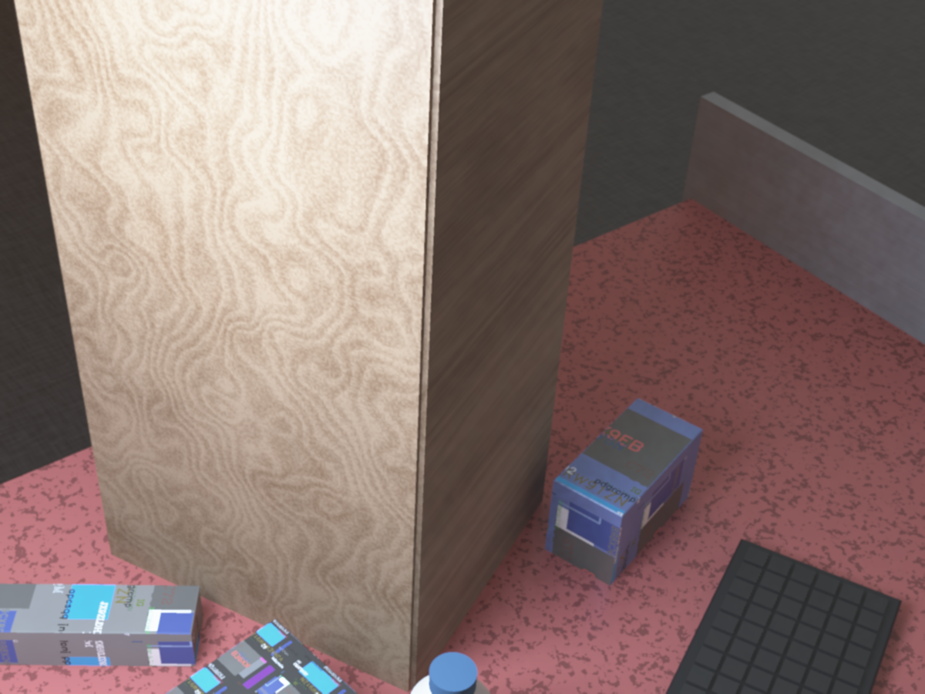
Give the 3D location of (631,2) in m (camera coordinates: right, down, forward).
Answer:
(0.442, -0.899, 3.409)

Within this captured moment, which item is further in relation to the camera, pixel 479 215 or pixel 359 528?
pixel 359 528

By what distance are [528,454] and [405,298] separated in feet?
1.029

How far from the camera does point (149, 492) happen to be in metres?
0.949

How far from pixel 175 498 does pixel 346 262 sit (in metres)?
0.296

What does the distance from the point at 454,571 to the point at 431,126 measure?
385 millimetres

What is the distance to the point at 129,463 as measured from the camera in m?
0.941

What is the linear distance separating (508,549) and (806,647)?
0.784 ft

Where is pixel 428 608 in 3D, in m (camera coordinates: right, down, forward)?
(-0.023, 0.181, 0.902)

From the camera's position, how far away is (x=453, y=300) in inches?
29.60

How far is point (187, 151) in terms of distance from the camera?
29.14 inches

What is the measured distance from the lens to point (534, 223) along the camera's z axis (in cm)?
83.9

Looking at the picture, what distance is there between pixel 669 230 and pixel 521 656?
613mm

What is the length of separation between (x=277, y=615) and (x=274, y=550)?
70mm

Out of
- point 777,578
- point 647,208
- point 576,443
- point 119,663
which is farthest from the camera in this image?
point 647,208

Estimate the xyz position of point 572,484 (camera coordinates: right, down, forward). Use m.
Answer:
(0.084, 0.105, 0.997)

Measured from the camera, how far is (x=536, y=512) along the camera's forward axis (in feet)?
3.546

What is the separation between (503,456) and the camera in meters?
0.947

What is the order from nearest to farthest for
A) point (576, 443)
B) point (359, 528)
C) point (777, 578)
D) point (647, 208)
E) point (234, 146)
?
point (234, 146), point (359, 528), point (777, 578), point (576, 443), point (647, 208)

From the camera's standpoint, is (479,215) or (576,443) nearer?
(479,215)

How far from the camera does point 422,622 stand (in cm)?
89.9

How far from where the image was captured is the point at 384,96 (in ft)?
2.146

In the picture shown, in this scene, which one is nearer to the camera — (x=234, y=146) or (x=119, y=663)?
(x=234, y=146)
